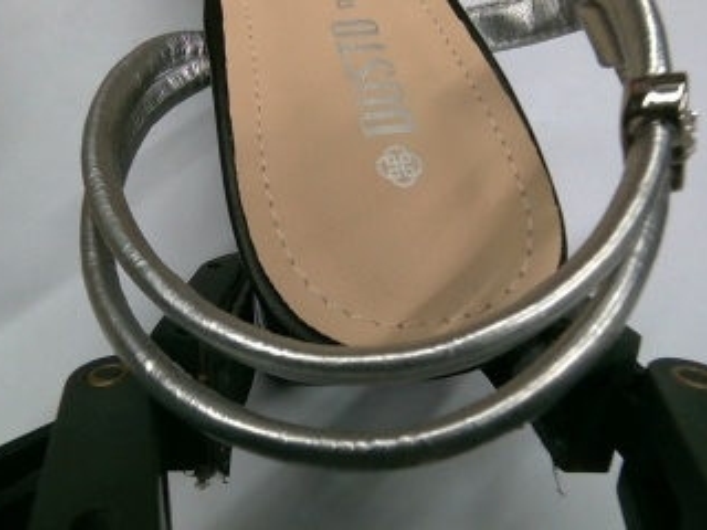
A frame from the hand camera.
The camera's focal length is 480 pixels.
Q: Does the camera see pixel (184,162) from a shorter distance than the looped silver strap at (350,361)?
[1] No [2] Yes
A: [1] No
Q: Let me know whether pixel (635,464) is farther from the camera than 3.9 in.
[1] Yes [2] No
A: [2] No
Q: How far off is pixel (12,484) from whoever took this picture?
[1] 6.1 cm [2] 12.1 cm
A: [1] 6.1 cm
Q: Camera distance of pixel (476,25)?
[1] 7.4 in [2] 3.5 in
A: [2] 3.5 in
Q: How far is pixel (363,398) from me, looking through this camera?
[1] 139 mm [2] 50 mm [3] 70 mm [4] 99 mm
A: [4] 99 mm
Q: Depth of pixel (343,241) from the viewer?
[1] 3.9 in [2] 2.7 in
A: [2] 2.7 in
